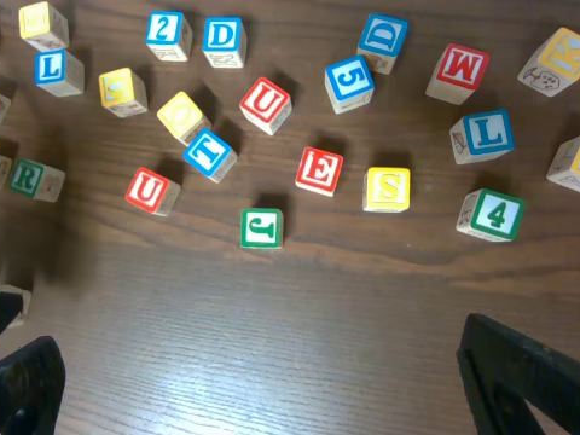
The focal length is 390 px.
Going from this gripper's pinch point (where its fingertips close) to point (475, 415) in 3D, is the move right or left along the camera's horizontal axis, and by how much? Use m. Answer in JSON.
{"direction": "right", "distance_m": 0.053}

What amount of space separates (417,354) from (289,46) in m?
0.28

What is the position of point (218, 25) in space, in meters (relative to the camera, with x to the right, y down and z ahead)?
(-0.060, -0.158, 0.318)

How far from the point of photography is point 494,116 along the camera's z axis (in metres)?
0.30

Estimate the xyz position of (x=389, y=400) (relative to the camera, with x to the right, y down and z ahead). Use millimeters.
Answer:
(76, 142, 313)

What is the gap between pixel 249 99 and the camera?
1.019ft

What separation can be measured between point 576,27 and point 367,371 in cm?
31.5

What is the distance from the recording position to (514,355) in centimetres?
8.0

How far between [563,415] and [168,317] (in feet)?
1.00

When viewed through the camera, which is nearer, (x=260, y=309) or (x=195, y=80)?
(x=260, y=309)

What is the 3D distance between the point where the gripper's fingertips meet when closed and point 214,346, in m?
0.25

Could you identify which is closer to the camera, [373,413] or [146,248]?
[373,413]

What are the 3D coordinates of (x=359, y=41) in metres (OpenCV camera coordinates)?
(0.058, -0.150, 0.339)

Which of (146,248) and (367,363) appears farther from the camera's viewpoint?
(146,248)

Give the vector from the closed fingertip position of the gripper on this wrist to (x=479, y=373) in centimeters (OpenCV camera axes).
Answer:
(5.2, 0.1, -0.2)

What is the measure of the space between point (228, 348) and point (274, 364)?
0.04 meters

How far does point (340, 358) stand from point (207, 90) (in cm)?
25.5

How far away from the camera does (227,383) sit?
1.057ft

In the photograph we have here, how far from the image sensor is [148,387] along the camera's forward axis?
12.84 inches

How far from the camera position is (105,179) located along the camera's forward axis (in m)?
0.34

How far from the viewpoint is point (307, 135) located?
13.20 inches

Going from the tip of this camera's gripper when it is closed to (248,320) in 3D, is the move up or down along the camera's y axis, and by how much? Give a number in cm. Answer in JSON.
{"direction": "down", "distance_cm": 5.2}

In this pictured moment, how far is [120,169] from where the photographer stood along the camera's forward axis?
1.131ft

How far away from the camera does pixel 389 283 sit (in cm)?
32.1

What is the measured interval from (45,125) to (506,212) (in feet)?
1.32
